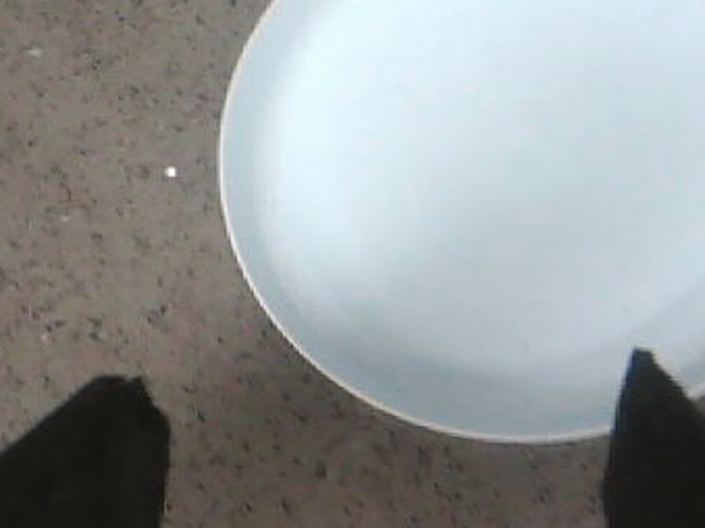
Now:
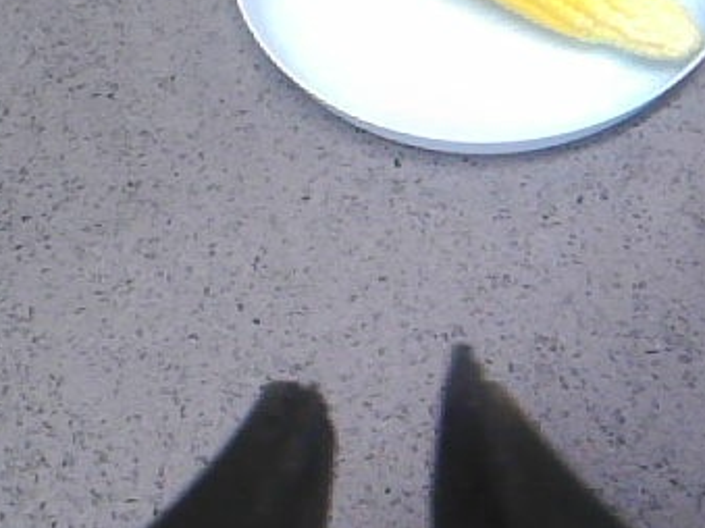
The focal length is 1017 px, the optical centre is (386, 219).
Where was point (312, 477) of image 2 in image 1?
on the gripper
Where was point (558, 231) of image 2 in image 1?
hidden
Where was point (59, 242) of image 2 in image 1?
out of view
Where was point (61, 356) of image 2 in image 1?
out of view
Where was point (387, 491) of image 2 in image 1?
out of view
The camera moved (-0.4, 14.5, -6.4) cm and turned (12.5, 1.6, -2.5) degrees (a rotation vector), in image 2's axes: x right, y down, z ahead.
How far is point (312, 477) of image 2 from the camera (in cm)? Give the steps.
Match in image 1: it moves with the camera, so can't triangulate
Depth ≈ 10.3 cm
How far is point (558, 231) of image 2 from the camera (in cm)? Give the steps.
Match in image 1: hidden, so can't triangulate
Depth ≈ 32.5 cm
